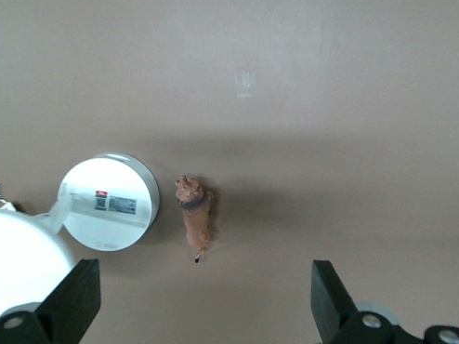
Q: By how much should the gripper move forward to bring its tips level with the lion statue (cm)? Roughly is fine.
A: 24
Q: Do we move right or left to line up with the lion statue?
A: left
